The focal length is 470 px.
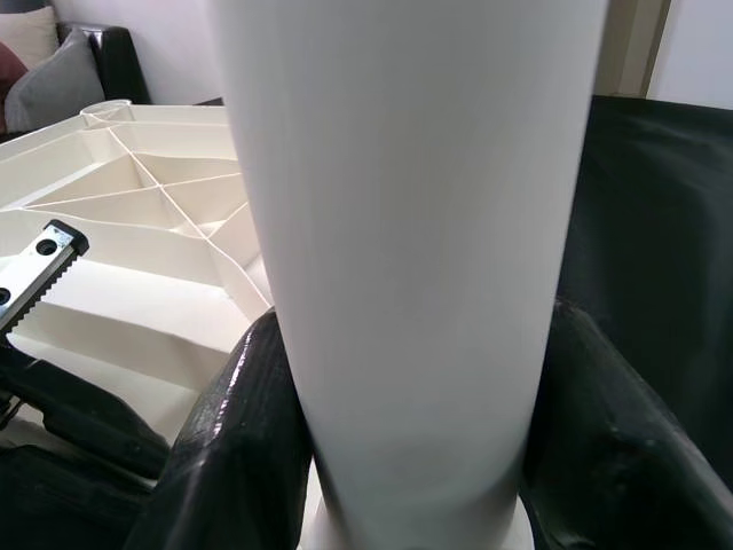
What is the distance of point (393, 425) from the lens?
0.06 metres

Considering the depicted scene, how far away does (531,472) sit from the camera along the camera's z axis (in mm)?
67

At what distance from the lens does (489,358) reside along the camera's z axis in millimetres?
54

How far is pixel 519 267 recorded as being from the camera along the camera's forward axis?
2.04 inches

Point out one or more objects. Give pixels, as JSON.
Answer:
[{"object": "dark sofa", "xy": [119, 63]}, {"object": "grey cushion", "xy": [50, 79]}]

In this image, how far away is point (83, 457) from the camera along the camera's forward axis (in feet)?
0.46

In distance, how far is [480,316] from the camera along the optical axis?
52mm

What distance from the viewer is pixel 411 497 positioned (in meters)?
0.06

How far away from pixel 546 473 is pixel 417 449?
21mm

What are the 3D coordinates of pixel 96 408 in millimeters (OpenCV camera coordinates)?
(-84, 43, 145)

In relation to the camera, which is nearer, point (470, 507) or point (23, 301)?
point (470, 507)

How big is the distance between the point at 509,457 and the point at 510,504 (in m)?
0.01

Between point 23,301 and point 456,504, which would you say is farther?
point 23,301

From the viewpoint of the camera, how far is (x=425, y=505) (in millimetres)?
62

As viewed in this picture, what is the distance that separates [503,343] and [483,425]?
11 millimetres

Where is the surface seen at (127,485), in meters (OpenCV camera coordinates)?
(-0.071, 0.065, 0.139)
